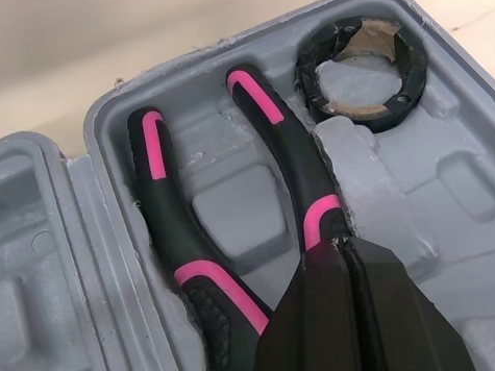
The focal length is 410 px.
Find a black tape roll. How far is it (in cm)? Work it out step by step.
Pixel: (346, 38)
Edge pixels: (298, 57), (424, 85)
Apparent size = √((424 - 298)² + (85 - 57)²) = 129 px
True size ≈ 4.4 cm
Depth = focal length × true size / apparent size = 410 × 4.4 / 129 = 14.0 cm
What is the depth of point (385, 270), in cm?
7.7
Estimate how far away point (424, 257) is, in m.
0.11
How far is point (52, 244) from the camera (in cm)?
12.7
